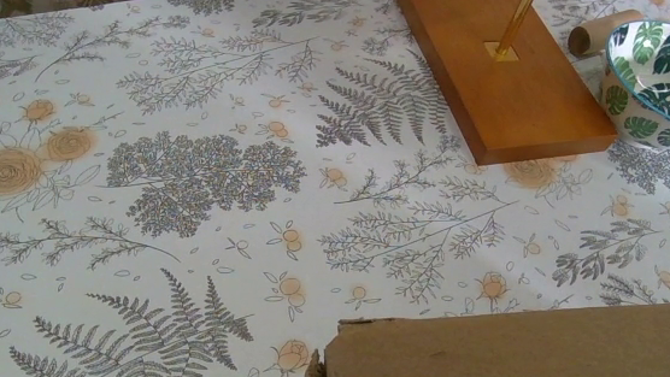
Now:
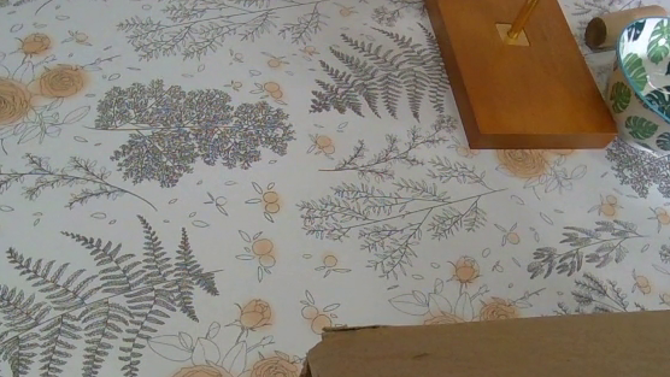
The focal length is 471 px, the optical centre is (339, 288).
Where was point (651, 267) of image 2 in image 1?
out of view
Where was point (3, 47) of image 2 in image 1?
[7, 117]
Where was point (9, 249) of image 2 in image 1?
[36, 318]
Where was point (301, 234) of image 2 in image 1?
[326, 268]
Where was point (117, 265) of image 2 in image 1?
[147, 322]
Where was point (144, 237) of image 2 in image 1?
[170, 290]
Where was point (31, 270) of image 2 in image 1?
[61, 337]
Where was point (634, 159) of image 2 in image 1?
[636, 157]
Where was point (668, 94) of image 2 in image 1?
[658, 92]
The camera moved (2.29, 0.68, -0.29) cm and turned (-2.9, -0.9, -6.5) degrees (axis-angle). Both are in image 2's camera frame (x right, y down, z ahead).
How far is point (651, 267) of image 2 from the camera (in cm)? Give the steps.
Match in image 1: out of view, so can't triangulate
Depth ~ 33.8 cm
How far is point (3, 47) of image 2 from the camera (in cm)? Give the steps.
Match in image 1: (7, 117)
Lens distortion: small
With the camera's turn undone = (7, 117) rotated by (2.9, 0.9, 6.5) degrees = (34, 55)
Disparity in x = 34 - 3 = 31 px
Pixels from centre = 34 - 339 = -305 px
Depth = (focal length * move right - pixels from centre * move ahead) / disparity = (471 * 2.29 - (-305) * (-0.29)) / 31 = (1078.59 - 88.45) / 31 = 990.14 / 31 = 31.9 cm
